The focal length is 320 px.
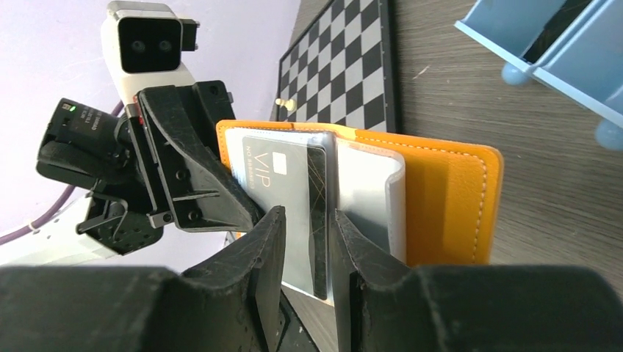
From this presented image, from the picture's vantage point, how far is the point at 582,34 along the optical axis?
16.0 cm

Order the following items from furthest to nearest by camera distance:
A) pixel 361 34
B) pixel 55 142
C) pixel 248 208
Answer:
pixel 361 34
pixel 55 142
pixel 248 208

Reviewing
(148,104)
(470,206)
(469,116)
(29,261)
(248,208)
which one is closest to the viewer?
(470,206)

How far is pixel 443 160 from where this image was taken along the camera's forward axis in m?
0.12

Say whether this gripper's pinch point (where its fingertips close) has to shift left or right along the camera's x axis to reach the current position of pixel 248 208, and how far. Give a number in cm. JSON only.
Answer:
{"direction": "left", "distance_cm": 3.3}

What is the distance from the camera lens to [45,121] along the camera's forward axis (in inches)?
23.81

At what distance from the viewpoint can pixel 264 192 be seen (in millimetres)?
174

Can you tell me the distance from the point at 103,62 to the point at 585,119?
2.457 feet

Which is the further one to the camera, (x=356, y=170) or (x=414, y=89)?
(x=414, y=89)

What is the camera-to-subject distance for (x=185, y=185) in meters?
0.22

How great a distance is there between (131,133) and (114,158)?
59 millimetres

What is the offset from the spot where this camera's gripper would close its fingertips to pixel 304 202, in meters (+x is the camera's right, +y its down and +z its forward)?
(-0.001, -0.004, 0.006)

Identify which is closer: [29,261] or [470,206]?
[470,206]

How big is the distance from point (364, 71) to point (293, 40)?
1.125 feet

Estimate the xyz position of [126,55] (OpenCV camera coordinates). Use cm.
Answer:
(-12.7, -8.3, 21.5)

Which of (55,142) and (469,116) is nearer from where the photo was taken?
(55,142)

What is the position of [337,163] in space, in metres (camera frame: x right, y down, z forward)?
(0.011, -0.006, 0.141)

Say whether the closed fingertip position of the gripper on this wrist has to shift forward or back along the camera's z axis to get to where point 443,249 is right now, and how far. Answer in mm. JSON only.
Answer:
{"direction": "back", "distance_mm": 23}

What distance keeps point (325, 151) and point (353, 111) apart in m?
0.28

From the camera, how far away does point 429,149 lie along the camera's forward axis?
11.8 centimetres

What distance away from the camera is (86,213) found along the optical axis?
0.32 m

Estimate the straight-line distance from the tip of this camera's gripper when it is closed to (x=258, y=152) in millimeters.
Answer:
43

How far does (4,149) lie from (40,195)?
104 millimetres

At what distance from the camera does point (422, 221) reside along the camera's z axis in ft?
0.42

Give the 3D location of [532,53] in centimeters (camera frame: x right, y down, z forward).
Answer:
(17.0, -9.6, 24.4)

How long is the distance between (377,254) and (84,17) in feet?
2.44

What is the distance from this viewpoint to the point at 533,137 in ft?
0.78
